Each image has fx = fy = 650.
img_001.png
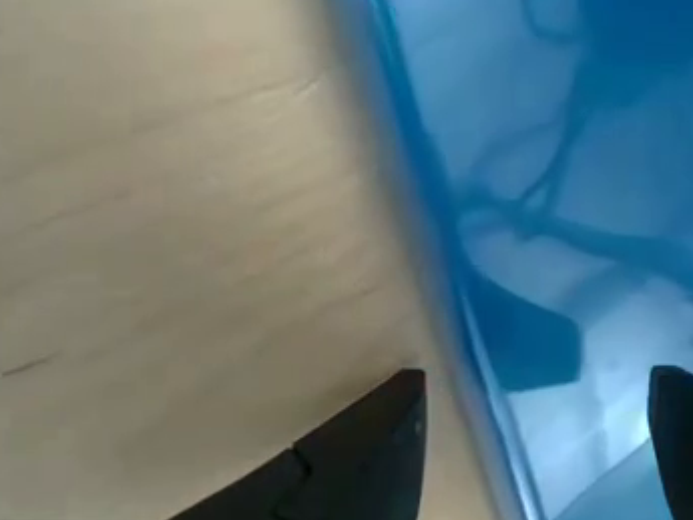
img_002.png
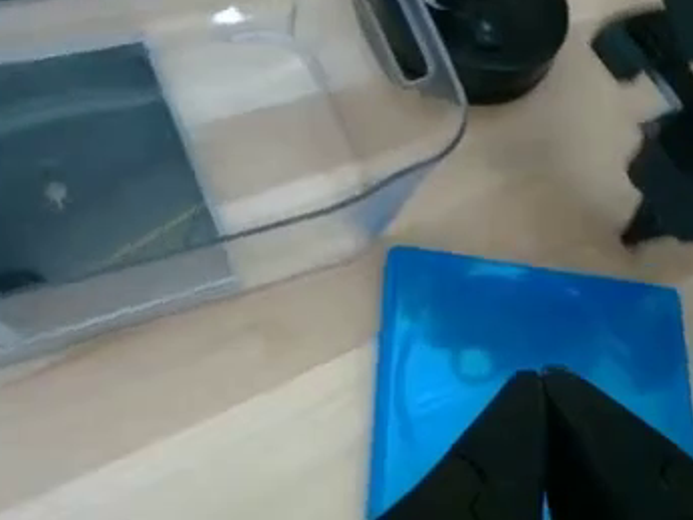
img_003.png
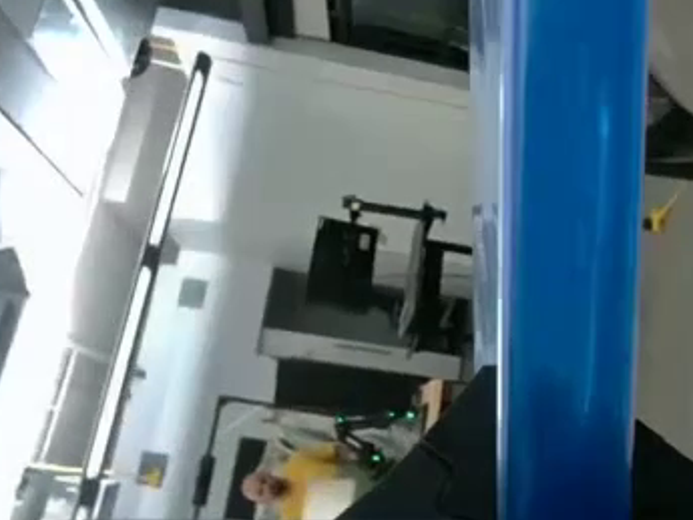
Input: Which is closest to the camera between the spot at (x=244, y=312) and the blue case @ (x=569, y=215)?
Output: Going with the blue case @ (x=569, y=215).
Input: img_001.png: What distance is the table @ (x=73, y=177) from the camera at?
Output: Depth: 82 millimetres.
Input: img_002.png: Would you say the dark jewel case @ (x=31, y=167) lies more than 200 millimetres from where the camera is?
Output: yes
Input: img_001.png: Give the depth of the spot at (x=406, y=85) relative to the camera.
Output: Roughly 96 millimetres from the viewpoint.
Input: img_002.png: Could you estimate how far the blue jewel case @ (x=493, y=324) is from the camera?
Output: Depth: 342 millimetres.
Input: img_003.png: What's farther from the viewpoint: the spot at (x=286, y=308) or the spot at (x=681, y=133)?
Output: That would be the spot at (x=286, y=308).
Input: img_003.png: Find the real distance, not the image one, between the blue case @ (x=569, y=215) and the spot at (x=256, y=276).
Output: roughly 4163 millimetres
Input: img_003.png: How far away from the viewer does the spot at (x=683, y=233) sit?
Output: Looks like 2621 millimetres.
